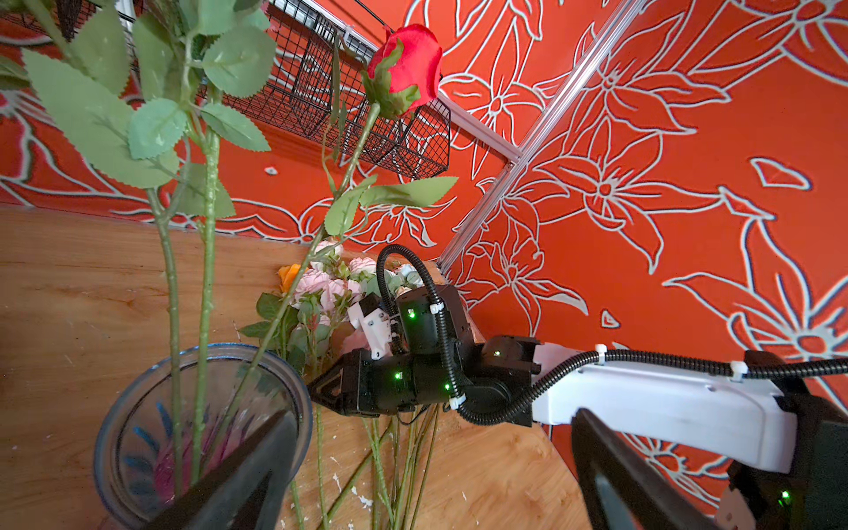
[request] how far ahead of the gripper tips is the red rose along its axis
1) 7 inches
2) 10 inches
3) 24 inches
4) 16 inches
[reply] 1
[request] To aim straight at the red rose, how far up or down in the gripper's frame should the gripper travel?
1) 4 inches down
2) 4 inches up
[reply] 2
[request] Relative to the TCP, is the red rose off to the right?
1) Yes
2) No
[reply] 2
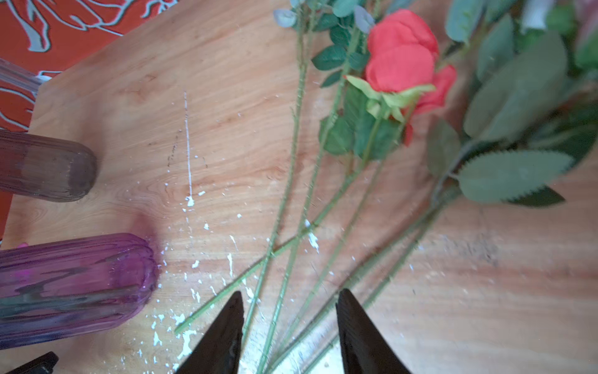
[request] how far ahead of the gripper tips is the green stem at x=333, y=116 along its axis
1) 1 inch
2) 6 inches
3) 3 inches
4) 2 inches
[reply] 2
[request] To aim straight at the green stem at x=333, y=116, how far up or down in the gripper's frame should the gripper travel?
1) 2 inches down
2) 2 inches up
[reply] 2
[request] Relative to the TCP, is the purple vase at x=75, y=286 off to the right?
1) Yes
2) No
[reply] 2
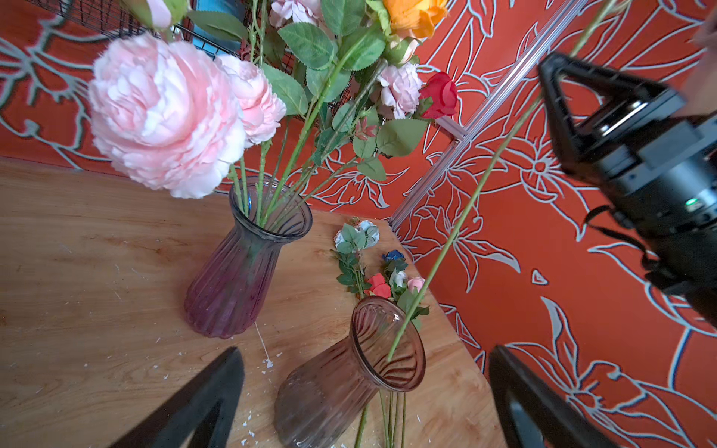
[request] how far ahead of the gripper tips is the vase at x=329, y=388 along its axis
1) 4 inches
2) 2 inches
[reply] 1
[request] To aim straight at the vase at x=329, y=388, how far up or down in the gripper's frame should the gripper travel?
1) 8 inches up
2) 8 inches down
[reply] 2
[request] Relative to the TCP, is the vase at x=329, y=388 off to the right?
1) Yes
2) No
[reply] 2
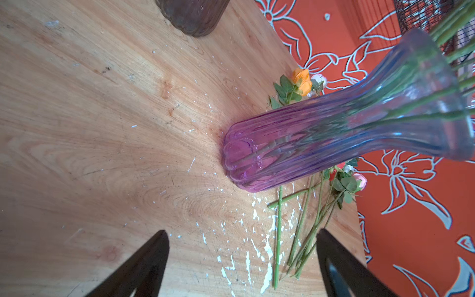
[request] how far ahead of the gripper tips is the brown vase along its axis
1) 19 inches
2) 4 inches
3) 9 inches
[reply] 3
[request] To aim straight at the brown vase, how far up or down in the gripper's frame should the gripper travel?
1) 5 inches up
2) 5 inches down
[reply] 1
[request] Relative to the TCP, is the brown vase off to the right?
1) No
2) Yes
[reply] 1
